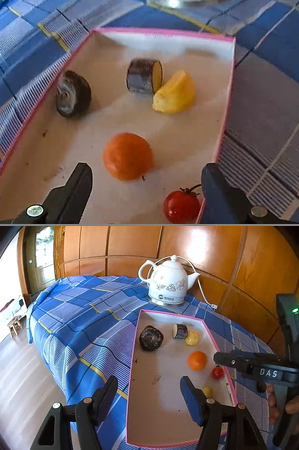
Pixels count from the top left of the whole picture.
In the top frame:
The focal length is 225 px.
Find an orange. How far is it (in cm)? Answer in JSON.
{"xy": [128, 155], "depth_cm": 16.4}
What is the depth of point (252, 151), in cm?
18.1
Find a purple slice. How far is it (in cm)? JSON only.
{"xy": [144, 76], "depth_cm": 21.2}
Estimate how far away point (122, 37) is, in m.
0.283
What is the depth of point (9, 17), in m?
0.529
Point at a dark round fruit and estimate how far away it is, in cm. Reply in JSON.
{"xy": [74, 94], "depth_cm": 21.8}
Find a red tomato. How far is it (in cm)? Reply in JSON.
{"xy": [181, 207], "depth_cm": 14.6}
